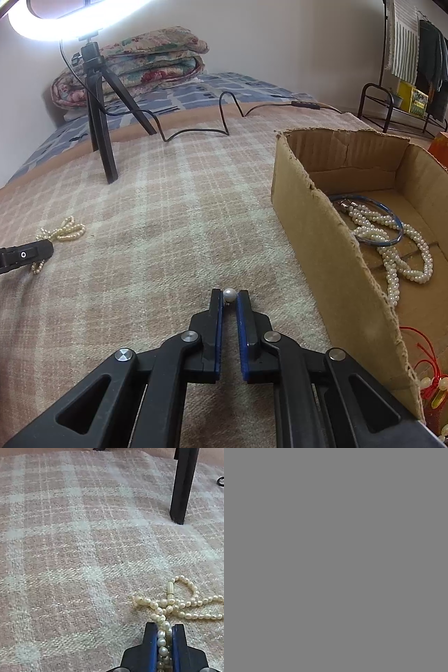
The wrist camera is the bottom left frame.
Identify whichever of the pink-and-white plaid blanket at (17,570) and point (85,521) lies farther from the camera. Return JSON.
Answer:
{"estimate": "point (85,521)"}
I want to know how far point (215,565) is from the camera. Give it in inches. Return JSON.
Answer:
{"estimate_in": 6.3}
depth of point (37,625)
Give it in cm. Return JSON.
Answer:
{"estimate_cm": 11.1}
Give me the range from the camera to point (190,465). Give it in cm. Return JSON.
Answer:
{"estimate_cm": 17.3}
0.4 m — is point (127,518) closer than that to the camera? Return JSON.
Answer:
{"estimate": true}
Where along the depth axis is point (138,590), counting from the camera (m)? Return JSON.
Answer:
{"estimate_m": 0.134}
